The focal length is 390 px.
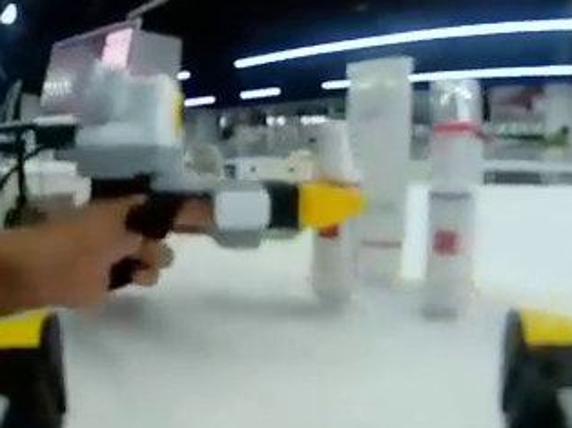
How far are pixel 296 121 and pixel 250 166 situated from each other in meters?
2.235

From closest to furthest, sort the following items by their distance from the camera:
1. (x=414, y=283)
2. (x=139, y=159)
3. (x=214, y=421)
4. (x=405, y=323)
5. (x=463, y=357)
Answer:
(x=214, y=421)
(x=463, y=357)
(x=139, y=159)
(x=405, y=323)
(x=414, y=283)

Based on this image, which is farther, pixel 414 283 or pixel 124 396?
pixel 414 283

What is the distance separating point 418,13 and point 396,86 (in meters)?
4.650

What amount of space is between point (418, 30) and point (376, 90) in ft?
16.367

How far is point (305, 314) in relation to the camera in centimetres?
26.2

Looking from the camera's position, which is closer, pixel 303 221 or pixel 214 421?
pixel 214 421

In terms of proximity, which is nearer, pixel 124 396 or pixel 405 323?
pixel 124 396

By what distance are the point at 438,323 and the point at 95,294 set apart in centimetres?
22.3

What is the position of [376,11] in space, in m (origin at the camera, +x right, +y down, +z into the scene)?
(1.129, -2.450, 4.113)

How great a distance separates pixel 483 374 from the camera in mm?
167

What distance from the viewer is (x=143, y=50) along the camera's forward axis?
14.809ft

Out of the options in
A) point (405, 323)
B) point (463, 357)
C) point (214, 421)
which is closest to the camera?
point (214, 421)

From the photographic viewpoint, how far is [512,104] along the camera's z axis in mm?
4592

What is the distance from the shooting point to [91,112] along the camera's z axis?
202 mm

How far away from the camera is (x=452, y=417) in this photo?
13.8 centimetres

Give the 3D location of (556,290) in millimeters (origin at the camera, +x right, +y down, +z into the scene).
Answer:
(217, 72, 249)

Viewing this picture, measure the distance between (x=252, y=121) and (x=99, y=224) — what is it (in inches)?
211.47

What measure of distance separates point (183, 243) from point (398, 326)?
0.300m

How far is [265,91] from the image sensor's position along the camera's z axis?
528.4 centimetres

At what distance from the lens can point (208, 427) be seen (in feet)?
0.468

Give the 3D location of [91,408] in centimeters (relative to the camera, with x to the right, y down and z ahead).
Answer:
(-8.6, 9.3, 14.2)

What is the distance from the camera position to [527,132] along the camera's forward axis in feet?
14.752
